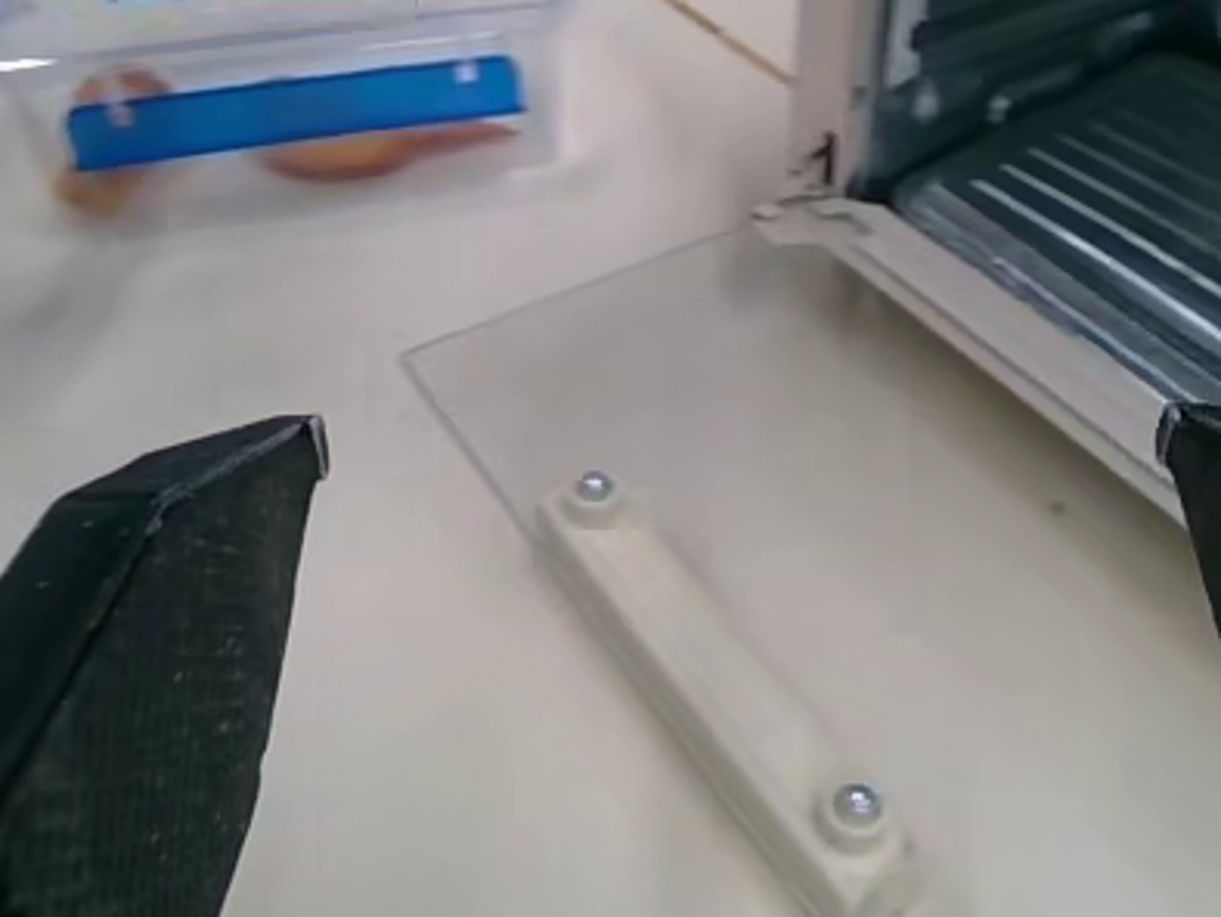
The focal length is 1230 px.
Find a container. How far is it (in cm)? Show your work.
Pixel: (178, 100)
Edge pixels: (5, 92), (556, 23)
Span in the image = √((556 − 5)² + (92 − 23)²) = 555 px
Real span ≈ 17.0 cm
Depth = focal length × real span / span in the image = 1230 × 17.0 / 555 = 37.7 cm
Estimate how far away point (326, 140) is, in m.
0.42
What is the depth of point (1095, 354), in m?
0.32
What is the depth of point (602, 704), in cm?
28.3
